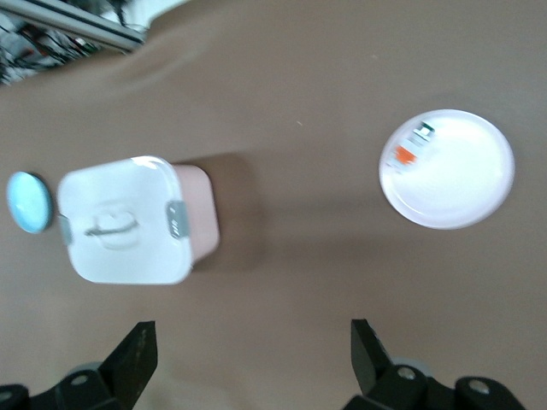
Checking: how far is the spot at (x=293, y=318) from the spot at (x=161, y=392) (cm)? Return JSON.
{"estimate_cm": 49.1}
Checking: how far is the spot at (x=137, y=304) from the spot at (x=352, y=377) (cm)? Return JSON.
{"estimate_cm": 57.9}
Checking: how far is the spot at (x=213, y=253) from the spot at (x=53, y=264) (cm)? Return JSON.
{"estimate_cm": 61.9}
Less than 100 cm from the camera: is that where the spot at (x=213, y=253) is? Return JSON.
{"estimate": true}
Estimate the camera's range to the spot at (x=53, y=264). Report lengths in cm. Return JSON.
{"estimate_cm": 102.1}
